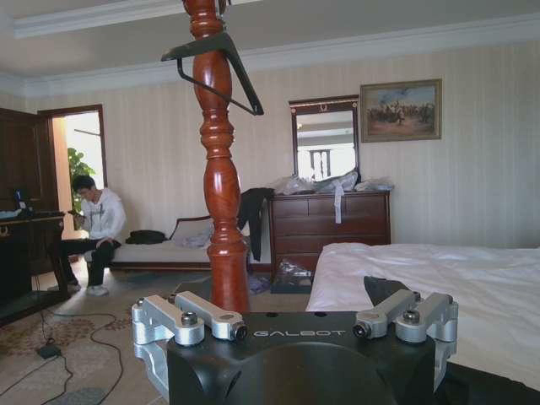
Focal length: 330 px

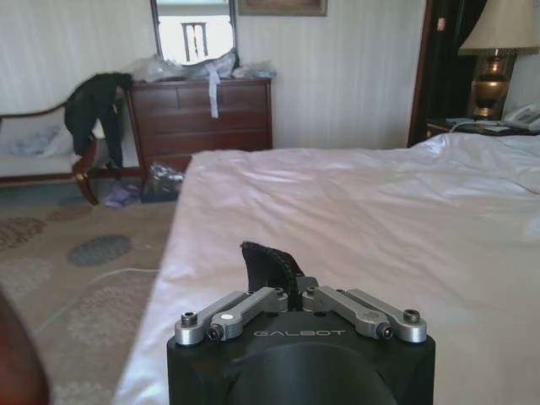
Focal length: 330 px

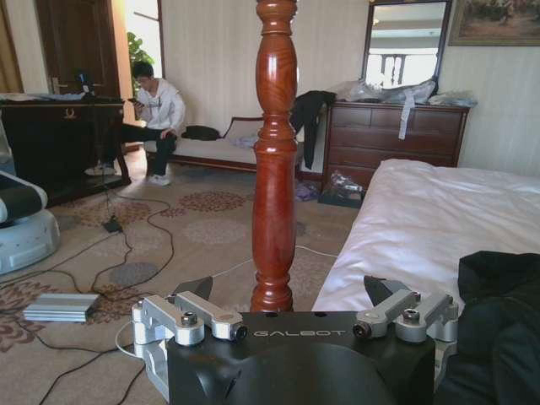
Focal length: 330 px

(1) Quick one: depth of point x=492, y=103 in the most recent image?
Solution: 3.03 meters
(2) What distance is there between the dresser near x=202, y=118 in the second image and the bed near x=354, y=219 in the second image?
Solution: 2.24 meters
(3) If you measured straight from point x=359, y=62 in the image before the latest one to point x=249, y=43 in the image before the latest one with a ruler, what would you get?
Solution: 1.10 meters
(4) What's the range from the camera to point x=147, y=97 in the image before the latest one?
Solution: 2.67 meters
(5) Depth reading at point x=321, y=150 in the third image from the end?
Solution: 3.65 meters
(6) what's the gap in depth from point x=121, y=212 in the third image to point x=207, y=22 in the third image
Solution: 1.14 meters
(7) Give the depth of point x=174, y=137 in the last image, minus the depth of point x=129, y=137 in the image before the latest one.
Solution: 0.51 meters
